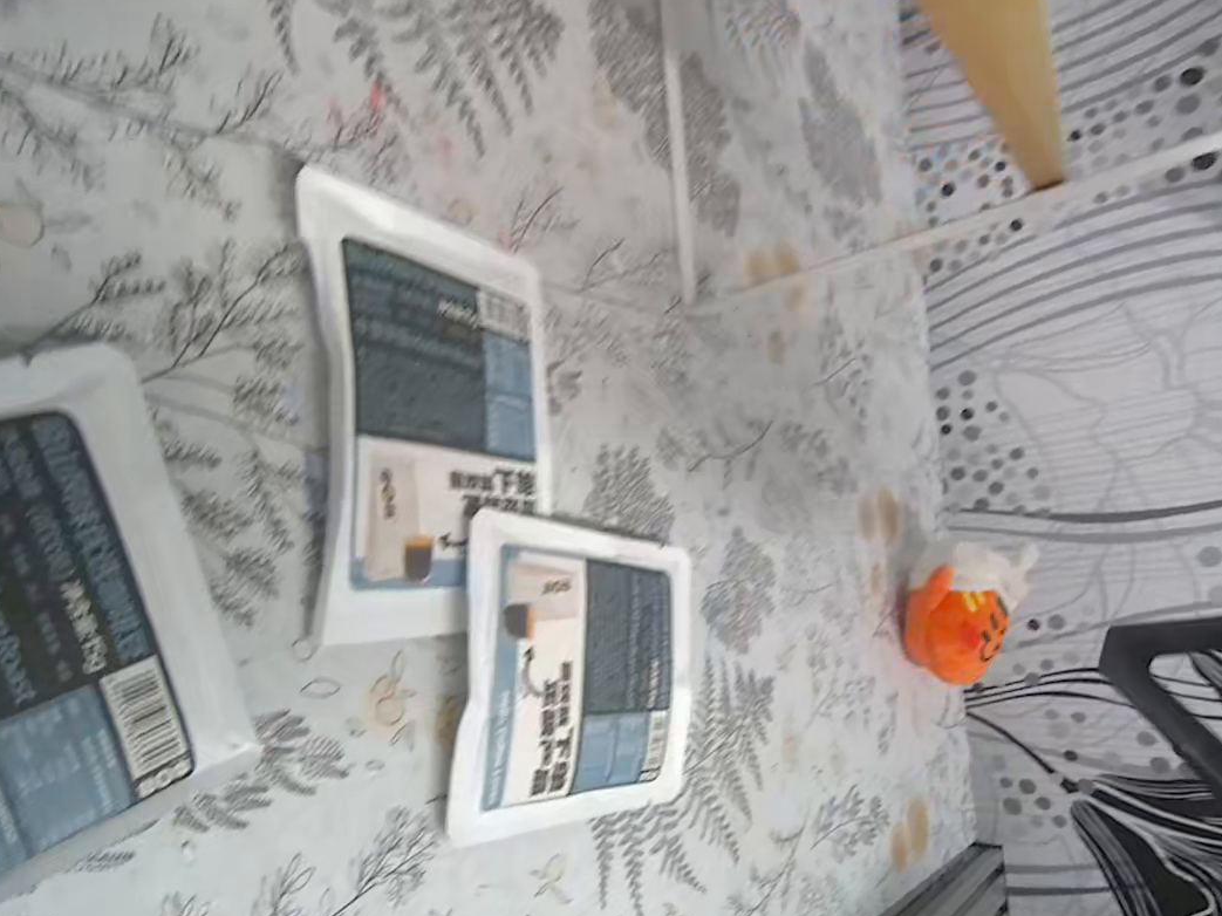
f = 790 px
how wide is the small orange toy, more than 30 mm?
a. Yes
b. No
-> a
